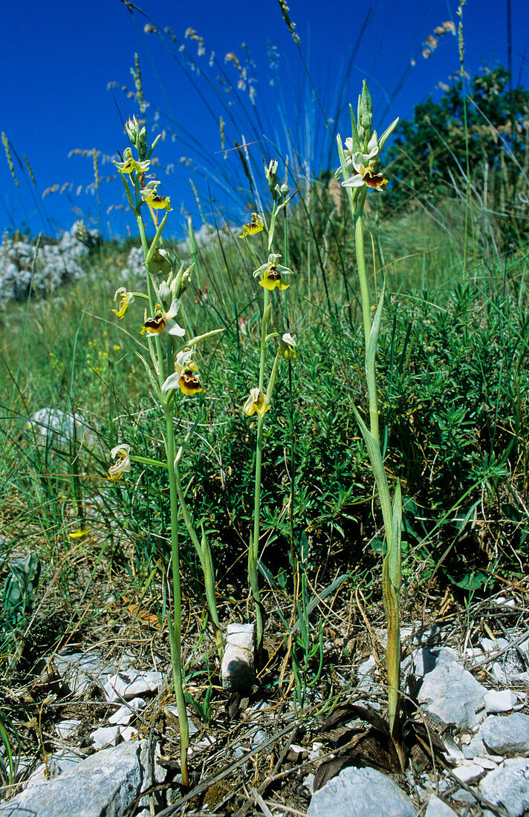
how far past the flower bud at <365, 111> is the surface at <428, 356>, depth-wise
Options: 255 millimetres | 72 millimetres | 135 millimetres | 481 millimetres
Answer: 135 millimetres
How far does the green stem at <178, 606> lie from the point of view of this shot?
Options: 554 millimetres | 271 millimetres
Answer: 271 millimetres
Can you tell how much farther the camera is from the surface at <430, 351> than from the white limestone rock at <453, 694>?
Options: 108 millimetres | 25 millimetres | 52 millimetres | 12 millimetres
Answer: 108 millimetres
Given 200 millimetres, is the orchid plant at <359, 184> nearer the camera than that?
Options: No | Yes
Answer: No
Camera-to-surface at <176, 278> range?
Options: 281 millimetres | 47 millimetres | 85 millimetres | 155 millimetres
Answer: 281 millimetres
How far into the scene is the surface at <420, 671>, counting from the camera?
Options: 327 millimetres | 508 millimetres | 789 millimetres
Answer: 327 millimetres
